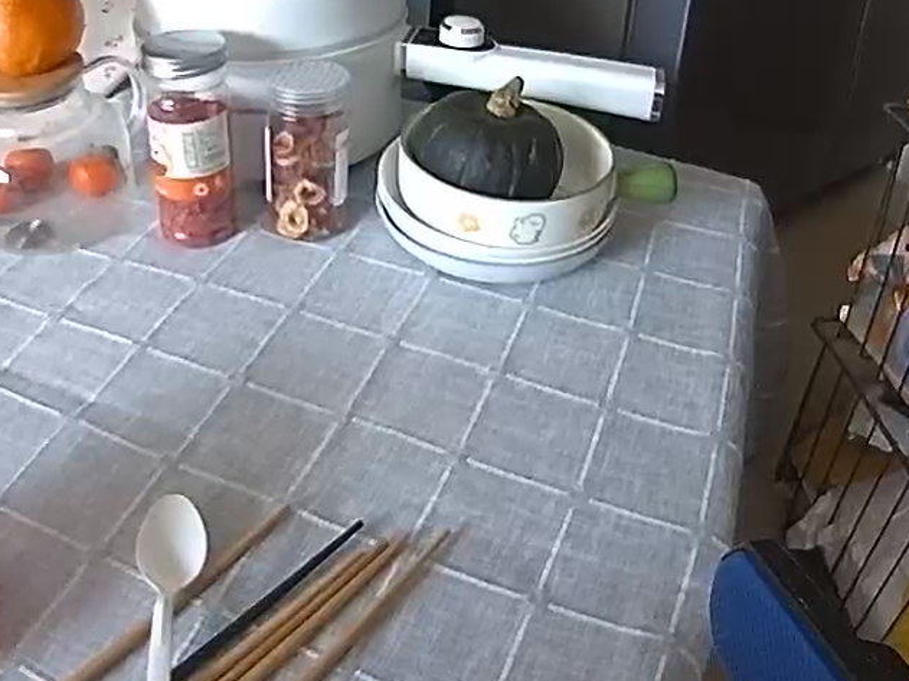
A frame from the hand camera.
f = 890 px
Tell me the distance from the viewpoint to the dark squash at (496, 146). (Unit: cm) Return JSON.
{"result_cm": 55.3}
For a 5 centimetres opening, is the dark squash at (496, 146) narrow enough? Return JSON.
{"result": false}
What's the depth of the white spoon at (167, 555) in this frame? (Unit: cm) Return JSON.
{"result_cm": 41.3}
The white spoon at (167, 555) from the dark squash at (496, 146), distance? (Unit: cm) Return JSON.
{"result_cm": 31.8}
